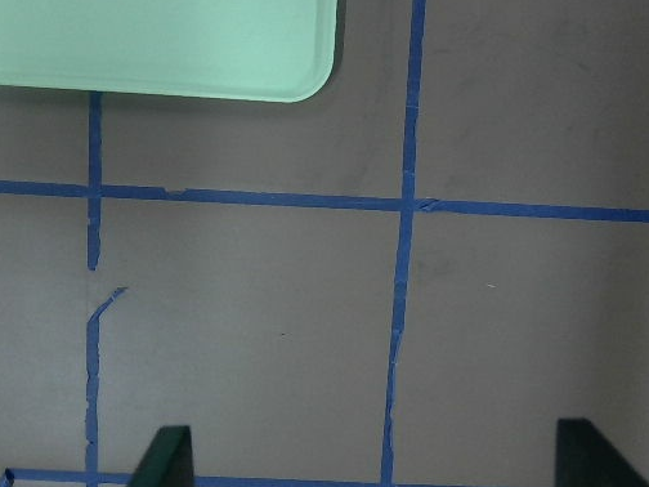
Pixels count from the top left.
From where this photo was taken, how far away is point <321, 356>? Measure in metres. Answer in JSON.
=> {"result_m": 0.483}
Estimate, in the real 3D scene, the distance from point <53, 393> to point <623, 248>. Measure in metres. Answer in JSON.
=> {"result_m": 0.470}
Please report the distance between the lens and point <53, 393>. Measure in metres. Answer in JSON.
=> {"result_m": 0.483}
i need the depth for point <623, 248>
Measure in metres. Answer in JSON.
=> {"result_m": 0.474}
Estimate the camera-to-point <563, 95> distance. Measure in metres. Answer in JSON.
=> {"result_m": 0.456}
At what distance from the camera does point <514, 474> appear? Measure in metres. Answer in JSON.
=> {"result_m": 0.500}
